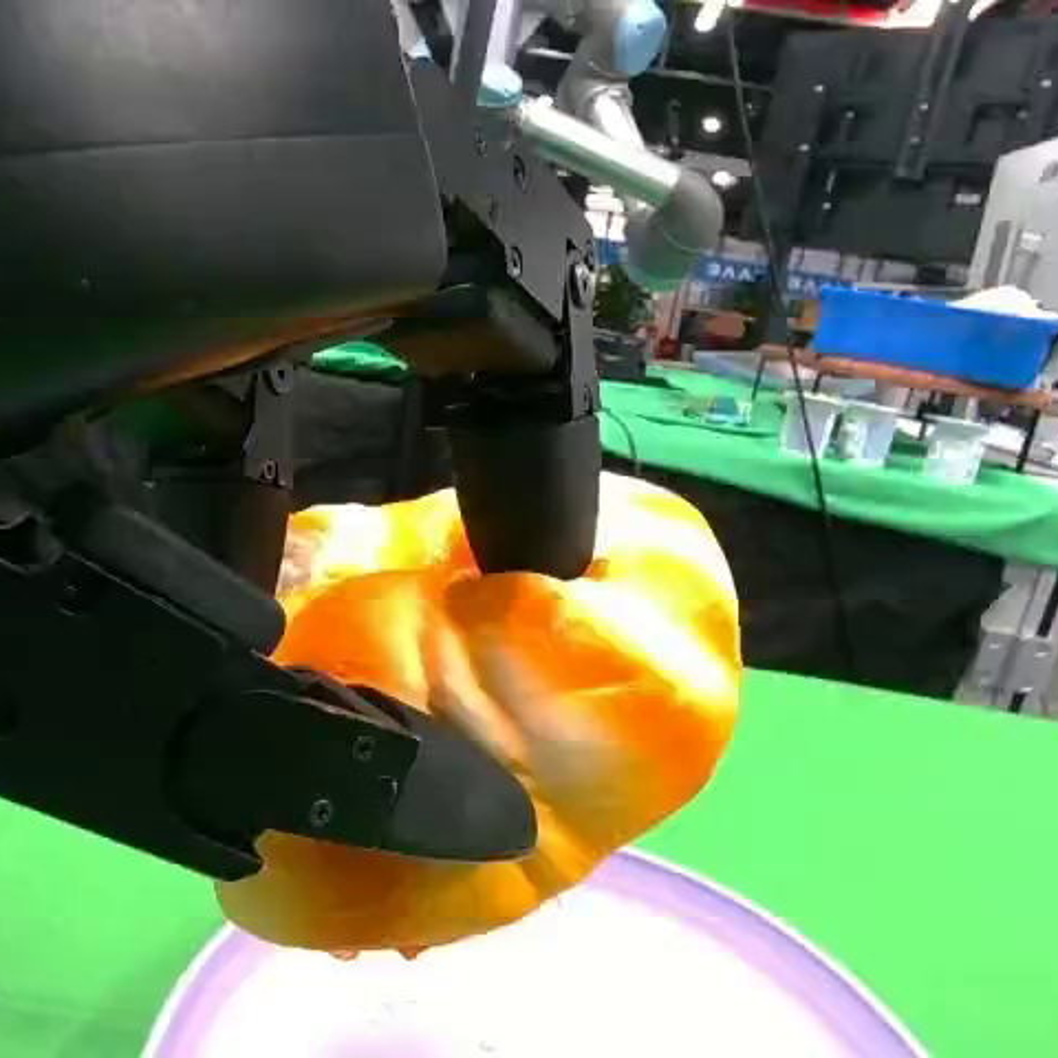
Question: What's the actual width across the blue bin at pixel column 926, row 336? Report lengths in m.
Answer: ~0.075 m

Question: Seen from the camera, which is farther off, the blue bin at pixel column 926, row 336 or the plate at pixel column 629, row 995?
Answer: The blue bin

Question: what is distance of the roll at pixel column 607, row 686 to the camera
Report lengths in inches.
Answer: ~5.5 in

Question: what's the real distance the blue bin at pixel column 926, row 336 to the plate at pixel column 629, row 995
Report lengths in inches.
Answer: ~32.8 in

